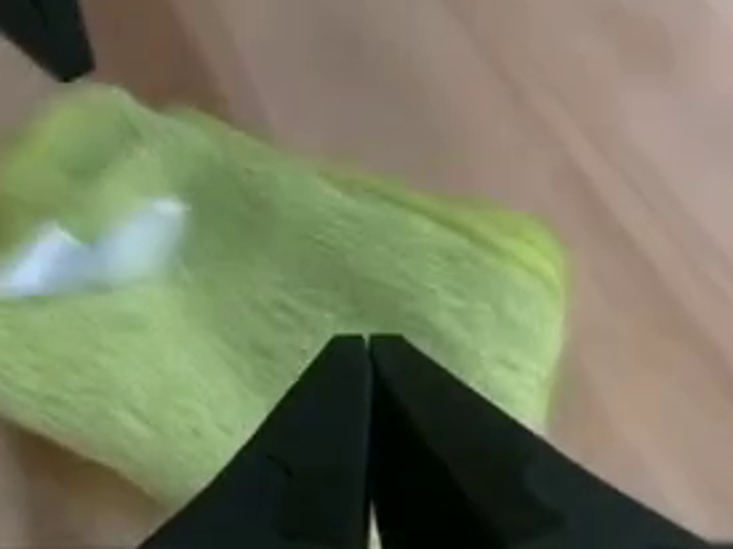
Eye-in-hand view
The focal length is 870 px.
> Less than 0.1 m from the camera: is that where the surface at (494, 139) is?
No
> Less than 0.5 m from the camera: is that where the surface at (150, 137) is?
Yes
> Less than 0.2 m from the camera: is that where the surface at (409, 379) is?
Yes
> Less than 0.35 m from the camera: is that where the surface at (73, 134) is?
Yes
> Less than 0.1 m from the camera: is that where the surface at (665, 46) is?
No
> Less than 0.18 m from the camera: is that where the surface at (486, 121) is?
No
